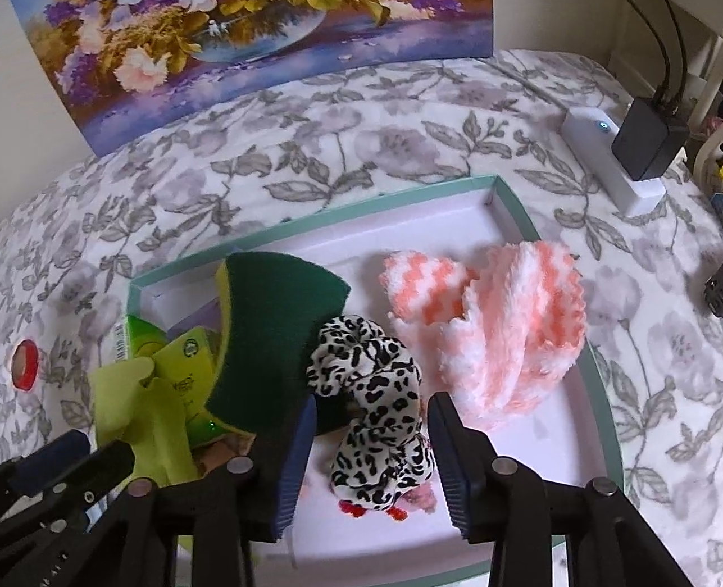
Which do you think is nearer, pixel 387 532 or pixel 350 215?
pixel 387 532

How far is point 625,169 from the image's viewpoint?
217 mm

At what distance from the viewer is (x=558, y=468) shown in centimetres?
16.3

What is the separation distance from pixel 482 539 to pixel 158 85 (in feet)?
1.727

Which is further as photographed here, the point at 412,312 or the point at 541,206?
the point at 541,206

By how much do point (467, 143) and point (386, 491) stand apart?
28.0cm

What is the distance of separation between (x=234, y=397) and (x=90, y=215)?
15.05 inches

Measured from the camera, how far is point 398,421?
0.135 meters

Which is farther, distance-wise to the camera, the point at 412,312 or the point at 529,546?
the point at 412,312

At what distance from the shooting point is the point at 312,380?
0.516 feet

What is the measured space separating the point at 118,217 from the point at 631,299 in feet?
1.654

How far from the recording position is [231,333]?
161mm

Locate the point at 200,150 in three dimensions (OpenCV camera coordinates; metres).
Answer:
(-0.183, -0.164, 0.339)

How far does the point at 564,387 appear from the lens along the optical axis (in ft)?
0.597

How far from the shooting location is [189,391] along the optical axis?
0.568 feet

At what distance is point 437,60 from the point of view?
353 mm

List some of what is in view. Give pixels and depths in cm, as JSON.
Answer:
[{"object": "pink striped sock", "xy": [508, 330], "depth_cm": 15.9}, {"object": "leopard scrunchie", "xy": [373, 397], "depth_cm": 13.8}, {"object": "sponge", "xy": [272, 335], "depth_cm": 16.9}, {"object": "box", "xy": [508, 206], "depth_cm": 22.3}]

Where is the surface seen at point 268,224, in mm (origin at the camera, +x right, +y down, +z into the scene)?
(-76, -57, 272)
